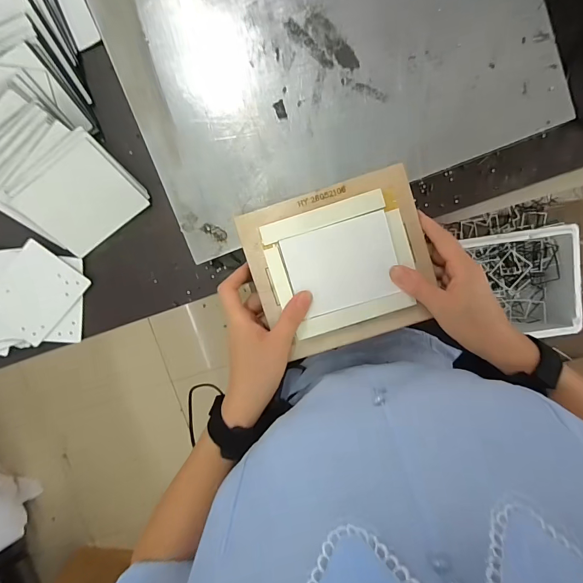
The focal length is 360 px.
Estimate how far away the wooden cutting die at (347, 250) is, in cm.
36.1
